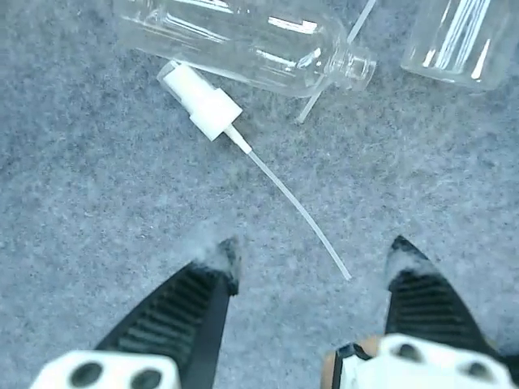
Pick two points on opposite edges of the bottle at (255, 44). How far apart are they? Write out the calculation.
Physical size ≈ 13.0 cm
Opposite edges: (119, 28), (373, 59)
Size in pixels = √((373 − 119)² + (59 − 28)²) = 256 px
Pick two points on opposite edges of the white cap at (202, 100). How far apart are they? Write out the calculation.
Physical size ≈ 6.3 cm
Opposite edges: (166, 64), (251, 149)
Size in pixels = √((251 − 166)² + (149 − 64)²) = 120 px
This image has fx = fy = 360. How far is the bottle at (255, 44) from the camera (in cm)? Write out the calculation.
Distance from the camera = focal length × physical size / size in pixels = 360 × 13.0 / 256 = 18.3 cm
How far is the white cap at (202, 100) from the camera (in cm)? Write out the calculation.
Distance from the camera = focal length × physical size / size in pixels = 360 × 6.3 / 120 = 18.9 cm
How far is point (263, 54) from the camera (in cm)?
18.8
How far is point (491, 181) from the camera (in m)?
0.20
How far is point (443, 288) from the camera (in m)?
0.10
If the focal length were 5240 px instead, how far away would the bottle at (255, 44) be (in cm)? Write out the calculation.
Distance from the camera = focal length × physical size / size in pixels = 5240 × 13.0 / 256 = 266.1 cm
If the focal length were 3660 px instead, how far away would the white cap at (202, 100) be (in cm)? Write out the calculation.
Distance from the camera = focal length × physical size / size in pixels = 3660 × 6.3 / 120 = 192.2 cm
